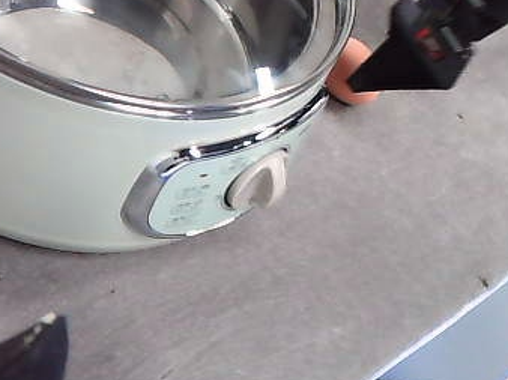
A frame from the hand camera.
<question>Would the centre of the photo get closer to the egg near 352,81 if the egg near 352,81 were nudged slightly rightward?</question>
<answer>No</answer>
<question>Would shoving the pale green pot near 35,137 rightward bring it closer to the middle of the picture?</question>
<answer>Yes</answer>
<question>If you counted objects on each side of the photo's vertical midline, which side's count, right or left, would leave out the egg near 352,81?</question>
<answer>Left</answer>
